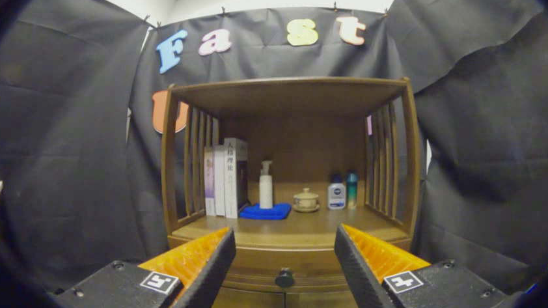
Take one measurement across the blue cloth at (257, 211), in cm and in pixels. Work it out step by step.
Actual span ~ 14.8 cm
Edges: (240, 212), (289, 211)
Span in the image = sqrt((289 - 240)**2 + (212 - 211)**2) = 49 px
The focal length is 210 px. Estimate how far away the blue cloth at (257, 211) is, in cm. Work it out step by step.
Distance = focal length * actual span / span in the image = 210 * 14.8 / 49 = 63.4 cm
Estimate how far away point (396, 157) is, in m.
0.473
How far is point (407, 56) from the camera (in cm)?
103.6
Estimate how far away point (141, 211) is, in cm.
93.4
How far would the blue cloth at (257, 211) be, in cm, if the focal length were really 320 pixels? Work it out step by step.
Distance = focal length * actual span / span in the image = 320 * 14.8 / 49 = 96.7 cm
